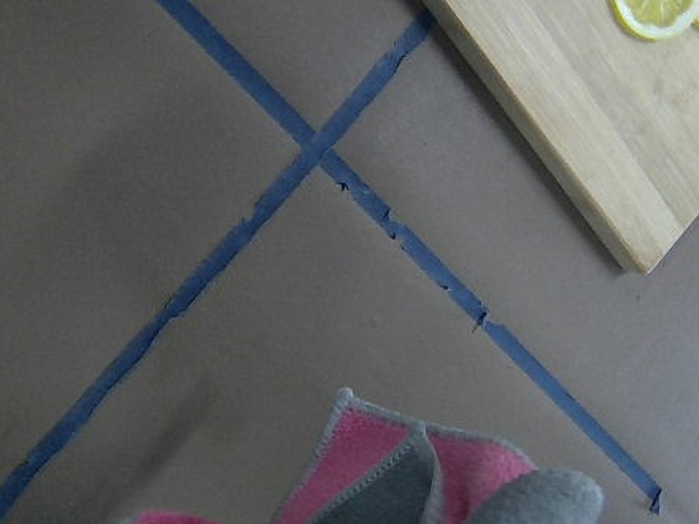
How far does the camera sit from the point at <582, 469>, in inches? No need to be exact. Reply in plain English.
The point at <582, 469> sits 17 in from the camera.
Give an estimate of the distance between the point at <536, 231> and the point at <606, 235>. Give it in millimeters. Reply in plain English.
The estimated distance from the point at <606, 235> to the point at <536, 231> is 42 mm.
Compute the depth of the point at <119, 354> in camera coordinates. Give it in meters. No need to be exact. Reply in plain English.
The camera sees the point at <119, 354> at a depth of 0.33 m.
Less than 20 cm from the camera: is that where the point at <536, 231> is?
no
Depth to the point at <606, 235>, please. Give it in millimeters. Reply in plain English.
The depth of the point at <606, 235> is 404 mm.
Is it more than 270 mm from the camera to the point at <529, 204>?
yes
